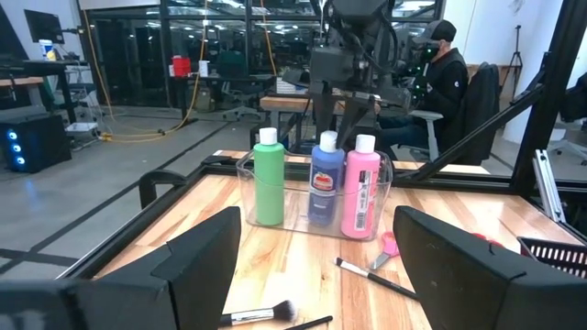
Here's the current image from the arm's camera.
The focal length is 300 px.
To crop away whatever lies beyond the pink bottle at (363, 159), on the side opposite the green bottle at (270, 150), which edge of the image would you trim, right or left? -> Right
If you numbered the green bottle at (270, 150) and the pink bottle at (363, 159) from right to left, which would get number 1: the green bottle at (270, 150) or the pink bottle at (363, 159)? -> The pink bottle
